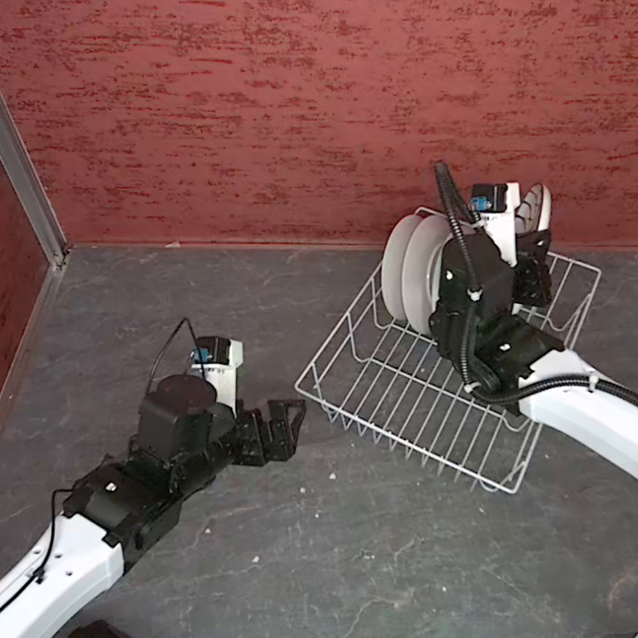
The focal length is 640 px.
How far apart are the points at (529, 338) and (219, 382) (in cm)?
33.5
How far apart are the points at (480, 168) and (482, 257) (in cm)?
57.3
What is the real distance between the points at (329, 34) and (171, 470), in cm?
67.3
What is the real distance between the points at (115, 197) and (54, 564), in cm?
83.0
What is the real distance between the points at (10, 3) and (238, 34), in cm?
33.1
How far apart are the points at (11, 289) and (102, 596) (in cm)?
56.4
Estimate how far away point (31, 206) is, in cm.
119.4
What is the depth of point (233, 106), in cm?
103.2
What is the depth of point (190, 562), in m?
0.861
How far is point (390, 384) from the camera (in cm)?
101.9
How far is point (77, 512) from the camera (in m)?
0.546
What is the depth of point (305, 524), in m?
0.898
